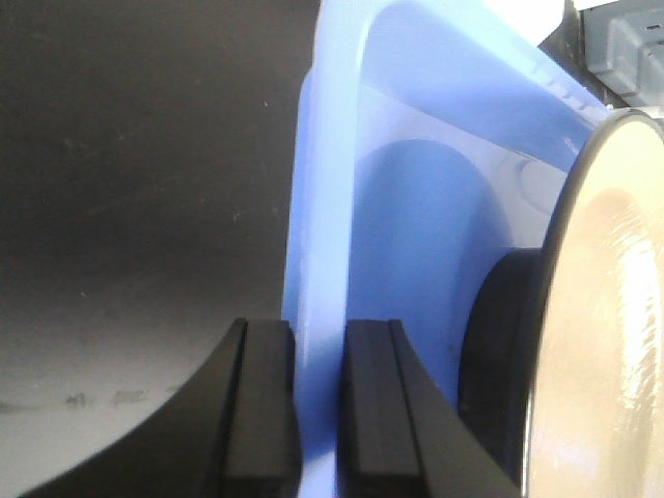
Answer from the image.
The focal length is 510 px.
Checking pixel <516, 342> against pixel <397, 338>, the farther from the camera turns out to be pixel <516, 342>.
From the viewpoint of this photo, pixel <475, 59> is 6.0 inches away.
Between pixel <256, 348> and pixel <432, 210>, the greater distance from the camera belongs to pixel <432, 210>.
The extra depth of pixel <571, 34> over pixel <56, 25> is 16.2 inches.
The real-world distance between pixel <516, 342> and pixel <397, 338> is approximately 1.6 inches.
